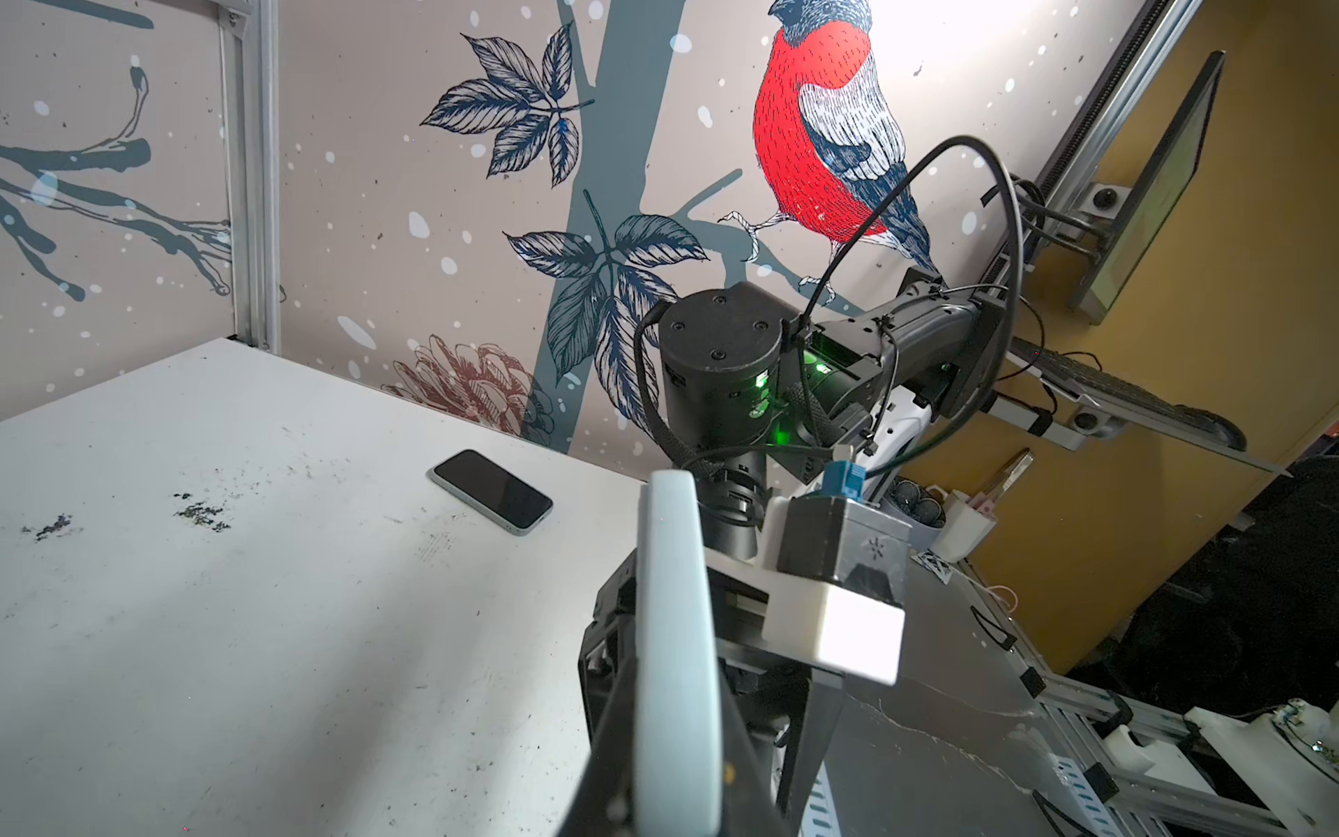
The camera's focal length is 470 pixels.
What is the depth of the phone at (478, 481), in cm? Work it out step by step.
Actual size ≈ 14.7 cm
Edge pixels: (446, 460), (538, 521)
Apparent size = √((538 - 446)² + (521 - 460)²) = 110 px
Depth = focal length · actual size / apparent size = 470 · 14.7 / 110 = 62.8 cm
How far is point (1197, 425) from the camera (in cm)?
67.0
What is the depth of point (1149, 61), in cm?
54.7
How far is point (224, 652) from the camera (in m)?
0.370
